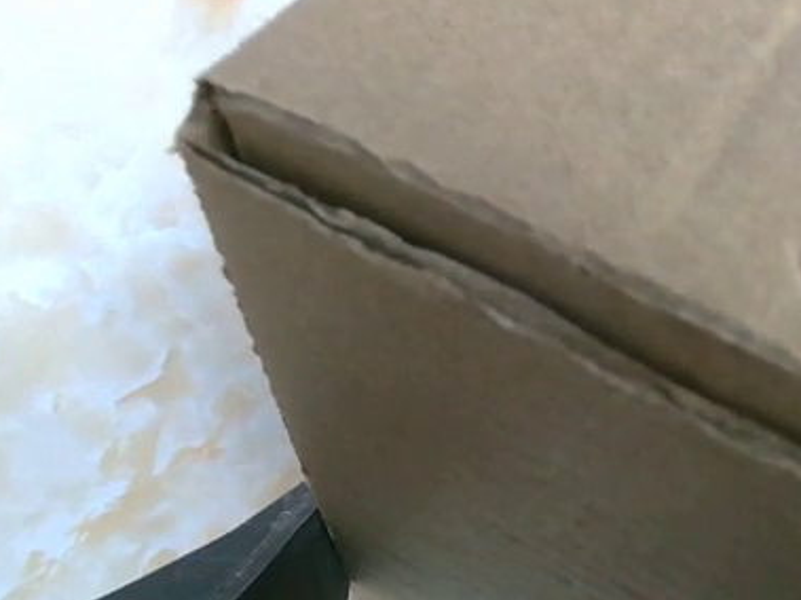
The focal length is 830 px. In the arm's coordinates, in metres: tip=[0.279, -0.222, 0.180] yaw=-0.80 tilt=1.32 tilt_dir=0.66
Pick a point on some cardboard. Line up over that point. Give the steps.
Cardboard: pixel (696, 233)
Spot straight below the gripper: (512, 487)
Error right in the picture ≈ -0.030 m (as if seen from straight overhead; perspective puts the point's pixel right of the landing spot)
Error up in the picture ≈ -0.015 m (as if seen from straight overhead; perspective puts the point's pixel above the landing spot)
Picture right, in the arm's axes = (cos(yaw), sin(yaw)) = (cos(-0.80), sin(-0.80)) = (0.697, -0.717)
Picture up, in the arm's axes = (-sin(yaw), cos(yaw)) = (0.717, 0.697)
Move = error right * picture right + error up * picture up = -0.030 * (0.697, -0.717) + (-0.015) * (0.717, 0.697) = (-0.032, 0.011) m
Goal = tip + move = (0.279, -0.222) + (-0.032, 0.011) = (0.247, -0.211) m
Distance to move = sqrt((-0.032)^2 + 0.011^2) = 0.034 m
Lined up already (within 0.02 m)? 0.034 >= 0.02, so no
